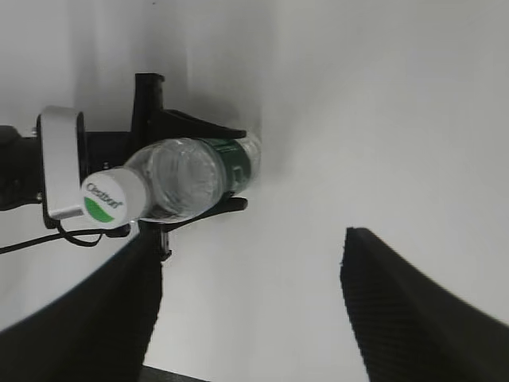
Prompt: Robot self-check: advance 5 inches in gripper direction; still short of the bottle at (196, 172)? Answer yes or no.
Response: yes

Prompt: Tell me whether the jaws would still fall short of the cap at (114, 196) once pushed 7 inches along their axis. Answer yes or no.
Response: no

Prompt: How far left or right should I steer the arm to line up with the bottle at (196, 172)?
Response: About 1.5 inches to the left, I think.

